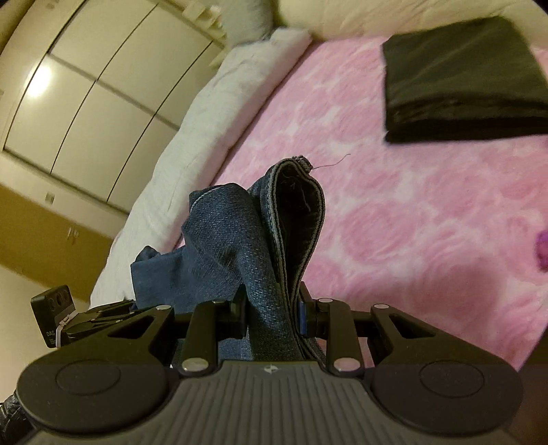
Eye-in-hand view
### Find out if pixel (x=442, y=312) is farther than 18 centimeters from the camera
Yes

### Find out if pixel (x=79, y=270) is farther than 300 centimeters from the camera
No

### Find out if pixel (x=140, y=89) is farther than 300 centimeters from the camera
No

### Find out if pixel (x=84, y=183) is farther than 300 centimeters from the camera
No

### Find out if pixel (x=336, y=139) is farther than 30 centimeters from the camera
Yes

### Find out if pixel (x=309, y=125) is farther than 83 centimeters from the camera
No

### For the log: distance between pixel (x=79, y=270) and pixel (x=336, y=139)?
The straight-line distance between pixel (x=79, y=270) and pixel (x=336, y=139) is 228.5 centimeters.

